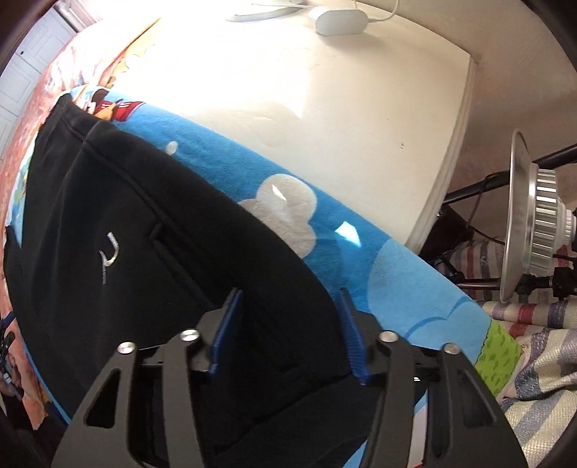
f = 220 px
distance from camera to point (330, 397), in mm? It's 91mm away.
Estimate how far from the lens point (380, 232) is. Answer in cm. The camera is 12.1cm from point (380, 232).
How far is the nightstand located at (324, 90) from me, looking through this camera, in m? Approximately 0.170m.
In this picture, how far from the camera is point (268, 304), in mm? Depth: 103mm.
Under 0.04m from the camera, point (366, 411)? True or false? False.
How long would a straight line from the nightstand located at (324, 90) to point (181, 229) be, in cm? Just about 17.1cm.
